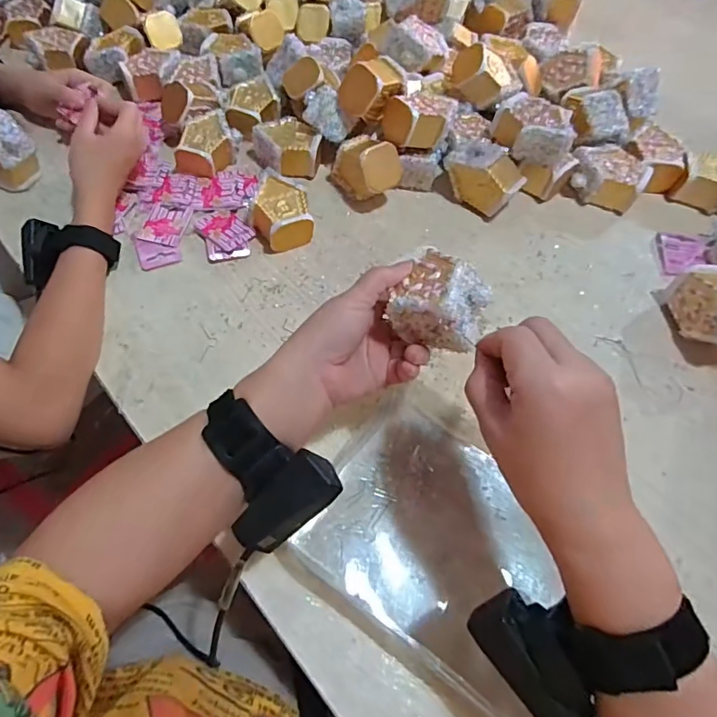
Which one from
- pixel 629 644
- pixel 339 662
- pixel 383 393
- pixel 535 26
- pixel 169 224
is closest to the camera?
pixel 629 644

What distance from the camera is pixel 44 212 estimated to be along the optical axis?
55.4 cm

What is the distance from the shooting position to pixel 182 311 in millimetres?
506

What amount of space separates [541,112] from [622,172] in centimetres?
11.8

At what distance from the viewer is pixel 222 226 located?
545mm

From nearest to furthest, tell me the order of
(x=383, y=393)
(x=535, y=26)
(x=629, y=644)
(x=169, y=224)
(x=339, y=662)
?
(x=629, y=644) < (x=339, y=662) < (x=383, y=393) < (x=169, y=224) < (x=535, y=26)

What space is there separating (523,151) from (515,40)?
0.256 metres

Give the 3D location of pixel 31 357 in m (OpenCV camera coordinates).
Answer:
(-0.291, -0.003, 0.422)

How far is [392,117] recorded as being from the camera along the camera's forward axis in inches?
21.49

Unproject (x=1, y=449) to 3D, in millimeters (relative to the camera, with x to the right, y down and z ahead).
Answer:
(-462, 113, 626)

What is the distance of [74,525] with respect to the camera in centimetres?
32.0

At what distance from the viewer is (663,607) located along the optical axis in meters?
0.281

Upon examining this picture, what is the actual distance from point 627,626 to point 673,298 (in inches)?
15.00

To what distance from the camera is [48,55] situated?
23.75 inches

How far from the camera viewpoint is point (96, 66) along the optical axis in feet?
2.000

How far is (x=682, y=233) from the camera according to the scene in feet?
2.056

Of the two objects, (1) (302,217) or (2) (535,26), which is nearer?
(1) (302,217)

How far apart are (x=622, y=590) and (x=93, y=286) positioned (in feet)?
1.512

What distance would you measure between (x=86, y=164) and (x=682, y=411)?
627 mm

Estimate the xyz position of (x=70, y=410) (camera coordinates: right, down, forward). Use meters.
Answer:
(-0.263, 0.044, 0.442)

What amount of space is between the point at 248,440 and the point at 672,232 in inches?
22.11

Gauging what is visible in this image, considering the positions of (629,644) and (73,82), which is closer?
(629,644)

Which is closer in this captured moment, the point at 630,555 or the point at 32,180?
the point at 630,555
